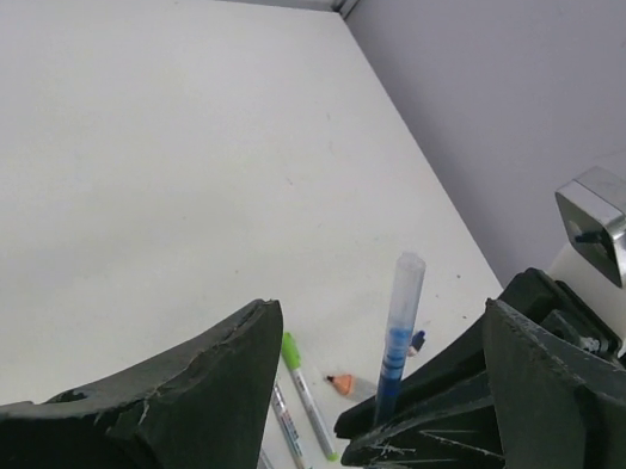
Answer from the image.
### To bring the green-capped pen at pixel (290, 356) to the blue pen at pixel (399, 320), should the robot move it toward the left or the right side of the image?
right

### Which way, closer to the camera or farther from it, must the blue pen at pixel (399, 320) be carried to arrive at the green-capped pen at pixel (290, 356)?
farther

